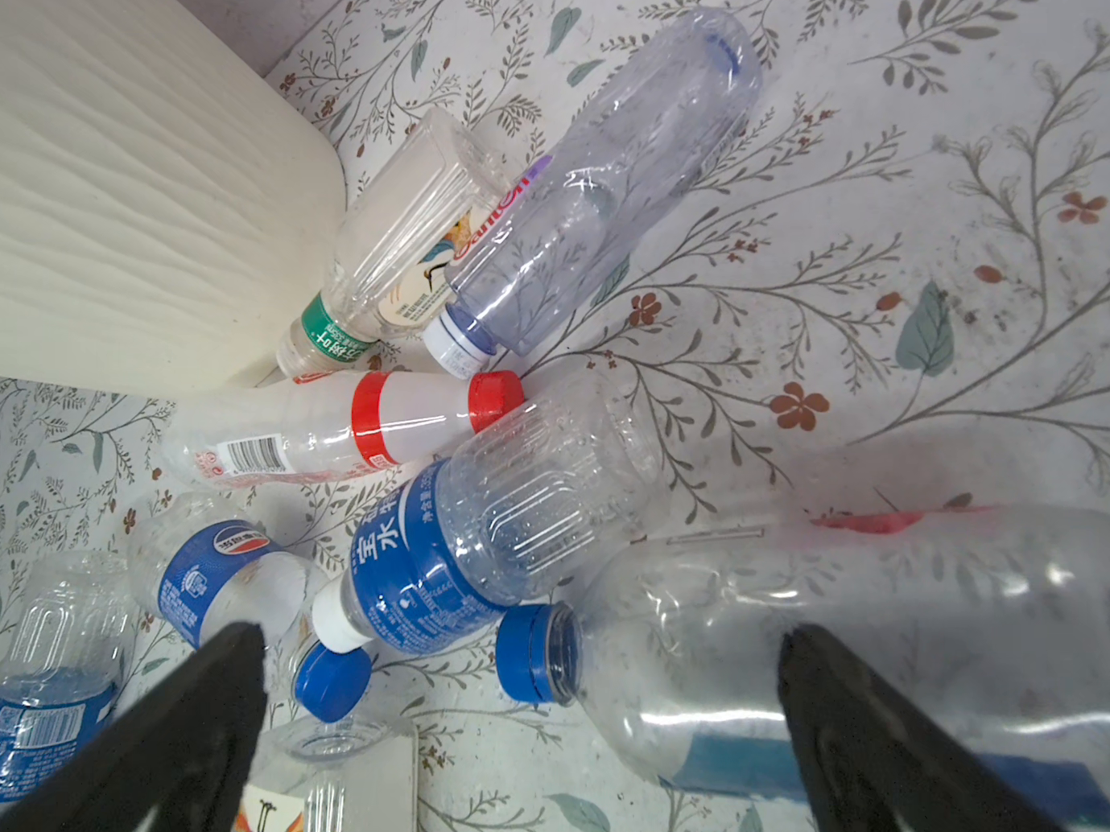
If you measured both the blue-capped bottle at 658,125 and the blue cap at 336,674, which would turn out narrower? The blue cap
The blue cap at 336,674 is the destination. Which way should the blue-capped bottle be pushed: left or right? Left
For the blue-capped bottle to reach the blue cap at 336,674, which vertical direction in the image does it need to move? Down
